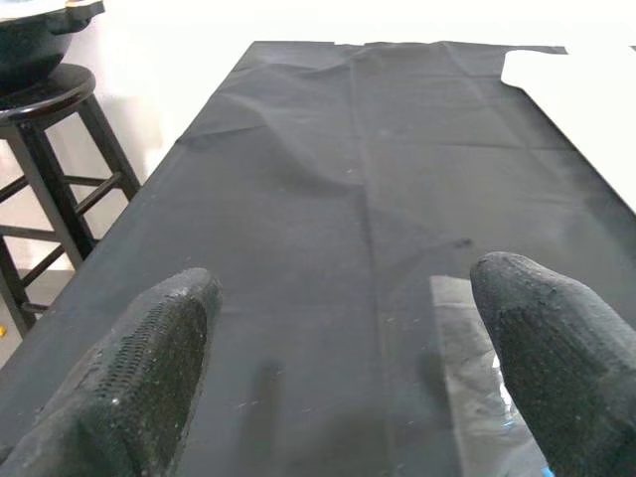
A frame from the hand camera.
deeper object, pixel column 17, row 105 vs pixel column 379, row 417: Pixel column 17, row 105.
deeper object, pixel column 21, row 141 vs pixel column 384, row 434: Pixel column 21, row 141.
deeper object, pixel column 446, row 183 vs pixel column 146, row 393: Pixel column 446, row 183.
